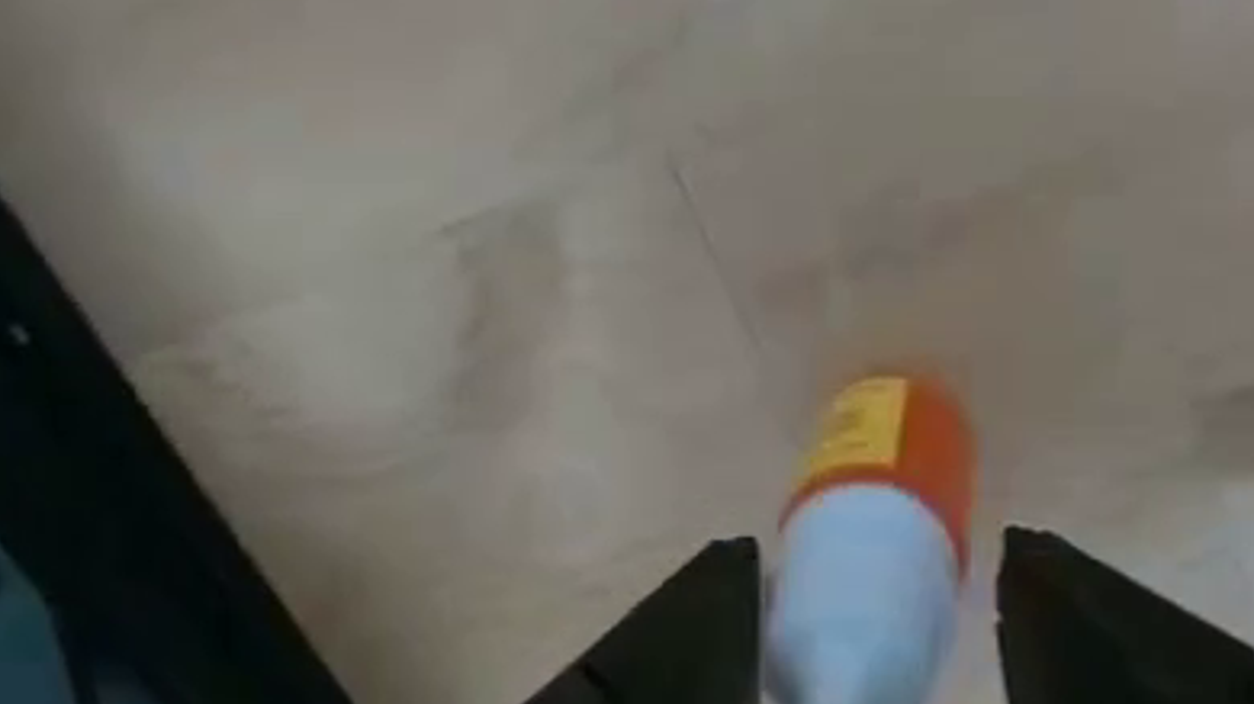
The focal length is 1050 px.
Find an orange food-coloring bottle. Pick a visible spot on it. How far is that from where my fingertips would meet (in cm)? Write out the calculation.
Where the fingertips would meet: at (870, 559), depth ≈ 11.0 cm
Orange food-coloring bottle: at (876, 528), depth ≈ 9.6 cm
Ahead = object depth - fingertip depth = 9.6 - 11.0 = -1.4 cm
Right of the fingertips ≈ -0.1 cm
Down from the fingertips ≈ -0.5 cm
Distance = √(ahead² + right² + down²) = √((-1.4)² + (-0.1)² + (-0.5)²) = 1.5 cm
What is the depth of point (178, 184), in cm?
12.2
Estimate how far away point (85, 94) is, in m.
0.118
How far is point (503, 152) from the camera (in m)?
0.114
